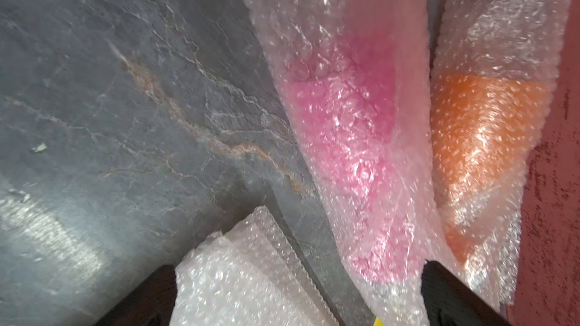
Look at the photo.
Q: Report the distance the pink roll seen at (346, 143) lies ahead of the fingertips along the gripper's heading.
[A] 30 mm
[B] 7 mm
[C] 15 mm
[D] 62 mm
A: D
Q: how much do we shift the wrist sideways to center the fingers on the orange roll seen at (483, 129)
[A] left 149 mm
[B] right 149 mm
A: B
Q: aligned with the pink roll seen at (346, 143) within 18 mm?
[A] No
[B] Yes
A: A
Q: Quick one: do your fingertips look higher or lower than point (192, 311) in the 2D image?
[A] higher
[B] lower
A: A
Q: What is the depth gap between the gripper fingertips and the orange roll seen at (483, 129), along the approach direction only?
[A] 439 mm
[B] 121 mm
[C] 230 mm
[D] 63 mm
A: B
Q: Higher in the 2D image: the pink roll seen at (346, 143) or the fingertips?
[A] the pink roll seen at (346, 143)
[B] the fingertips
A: A
